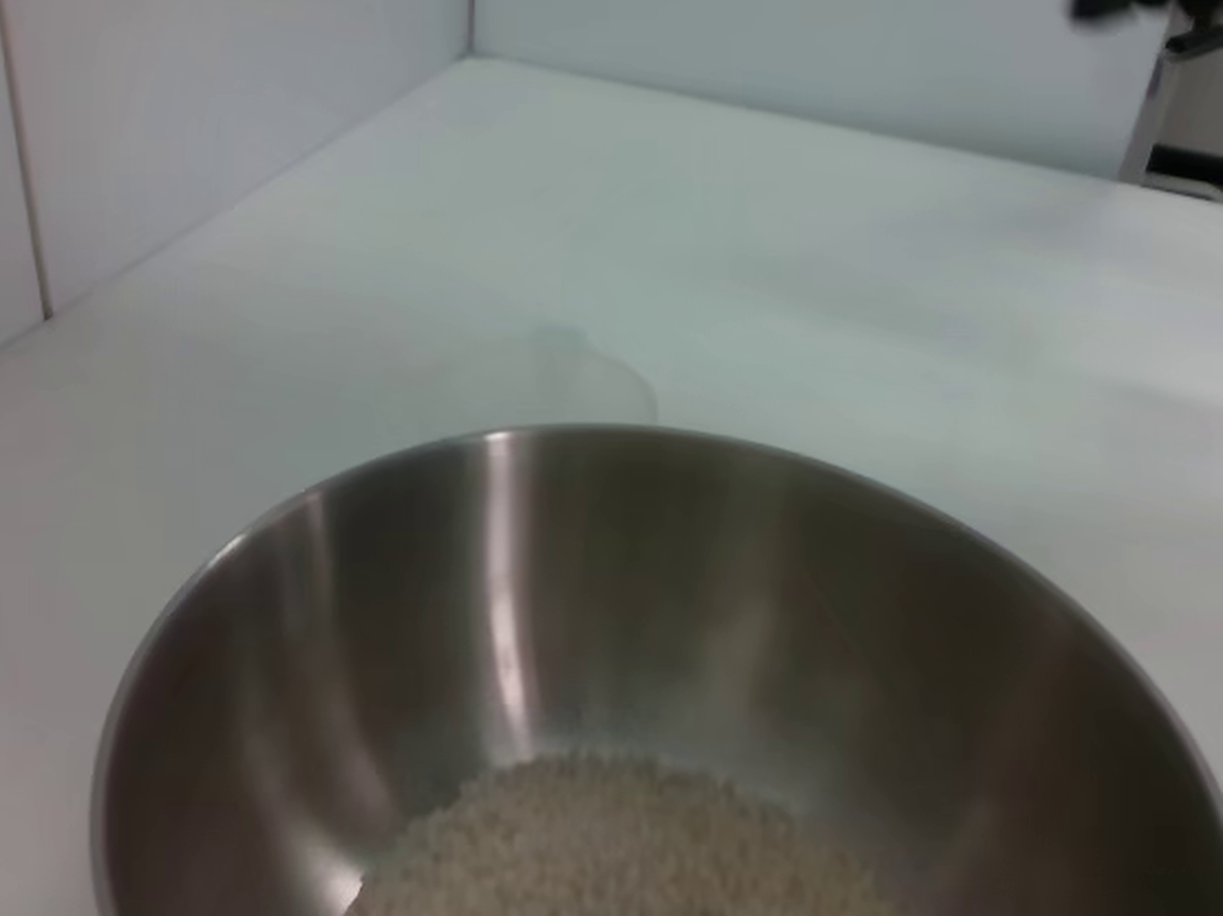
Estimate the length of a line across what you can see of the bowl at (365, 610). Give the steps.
Real span ≈ 21.7 cm
Edges: (129, 670), (1140, 670)
Apparent span = 1140 - 129 = 1011 px
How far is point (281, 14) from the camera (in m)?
0.66
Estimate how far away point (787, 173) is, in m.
0.74
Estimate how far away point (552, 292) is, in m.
0.61
